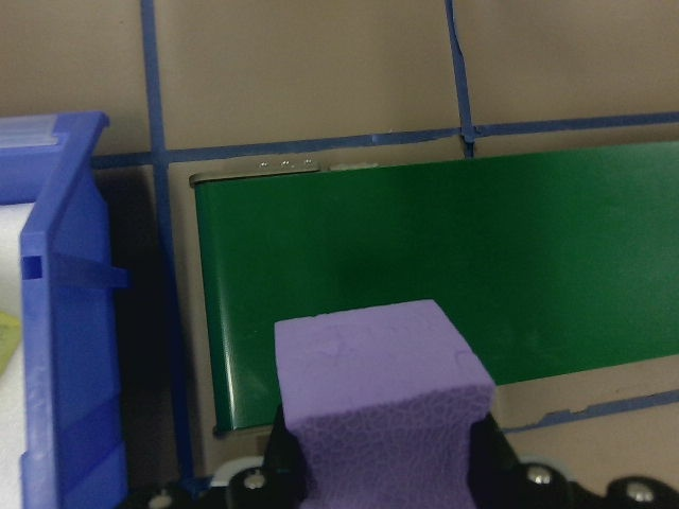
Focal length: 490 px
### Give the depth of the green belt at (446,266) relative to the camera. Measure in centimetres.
31.1

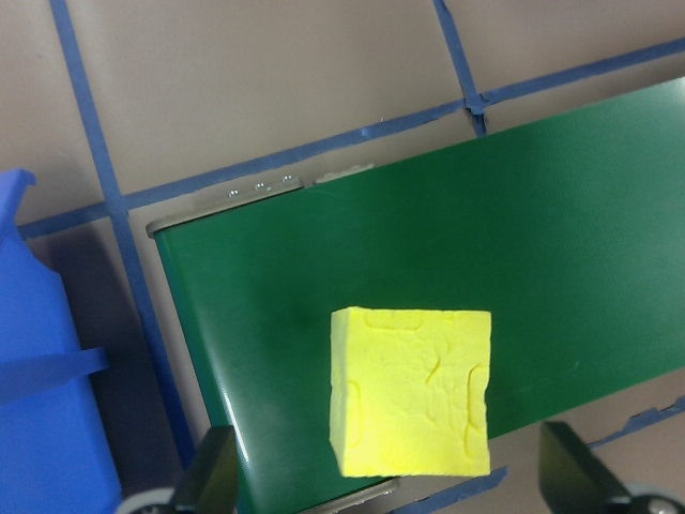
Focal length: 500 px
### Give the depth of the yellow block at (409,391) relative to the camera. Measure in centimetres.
17.3

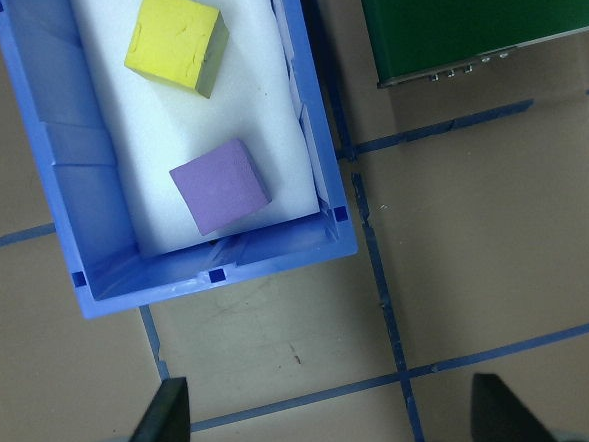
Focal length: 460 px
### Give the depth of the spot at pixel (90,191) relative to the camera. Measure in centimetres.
35.9

